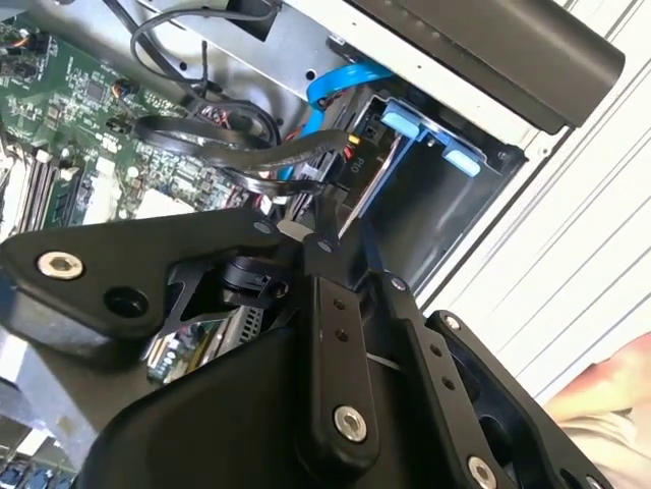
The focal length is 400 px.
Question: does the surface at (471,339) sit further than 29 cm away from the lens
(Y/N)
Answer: N

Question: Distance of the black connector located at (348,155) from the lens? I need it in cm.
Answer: About 18.0 cm.

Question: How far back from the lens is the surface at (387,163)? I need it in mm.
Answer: Depth: 186 mm.

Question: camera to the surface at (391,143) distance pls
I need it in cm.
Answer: About 17.9 cm.

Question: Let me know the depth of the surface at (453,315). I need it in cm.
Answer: Approximately 12.3 cm.

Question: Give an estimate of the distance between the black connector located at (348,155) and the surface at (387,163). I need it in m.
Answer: Roughly 0.019 m.

